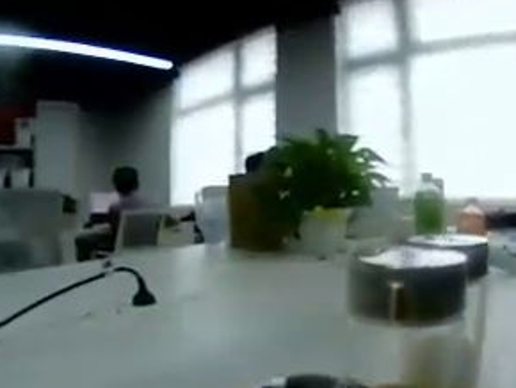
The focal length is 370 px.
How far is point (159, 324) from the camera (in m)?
0.44
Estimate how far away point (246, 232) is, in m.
1.20
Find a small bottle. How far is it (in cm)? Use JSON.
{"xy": [429, 196], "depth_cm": 82.2}
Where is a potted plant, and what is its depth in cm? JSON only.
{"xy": [317, 175], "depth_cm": 104.7}
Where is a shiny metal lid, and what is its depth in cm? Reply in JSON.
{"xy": [404, 285], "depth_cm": 14.5}
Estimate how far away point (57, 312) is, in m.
0.46
